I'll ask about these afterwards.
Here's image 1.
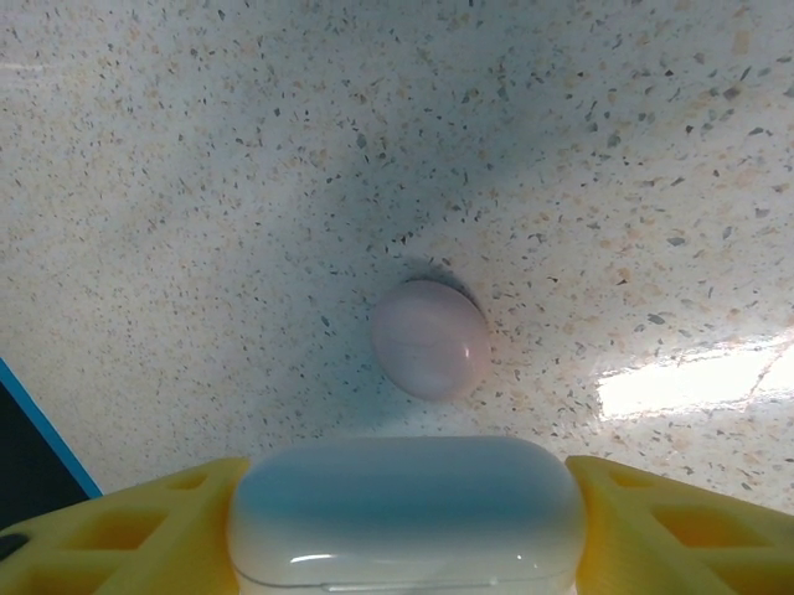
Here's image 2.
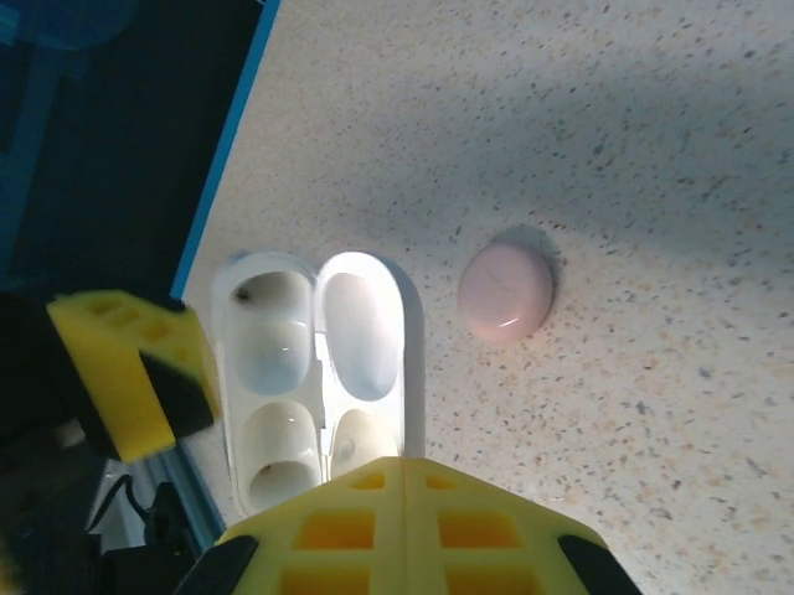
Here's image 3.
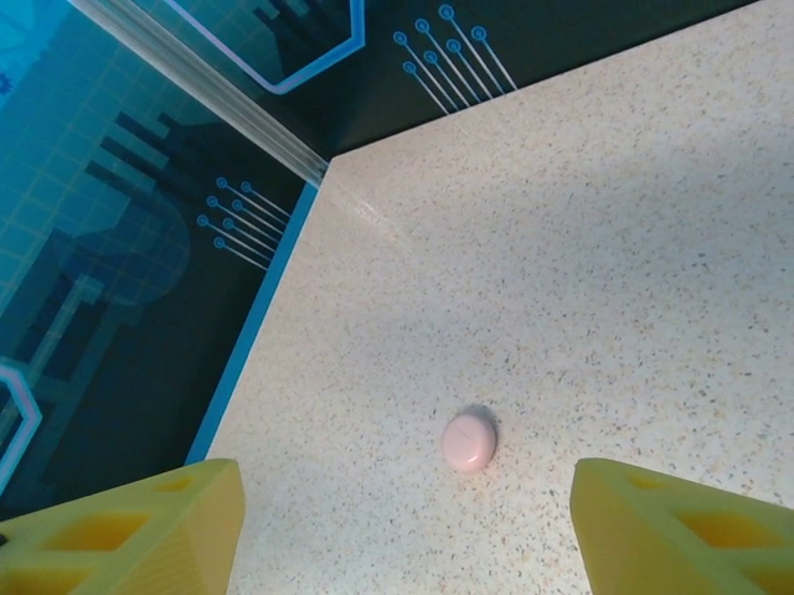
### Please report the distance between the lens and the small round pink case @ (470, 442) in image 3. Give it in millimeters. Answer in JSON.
{"answer_mm": 393}

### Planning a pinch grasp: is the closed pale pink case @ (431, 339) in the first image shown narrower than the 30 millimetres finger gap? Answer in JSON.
{"answer": false}

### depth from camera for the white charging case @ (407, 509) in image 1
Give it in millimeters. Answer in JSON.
{"answer_mm": 71}

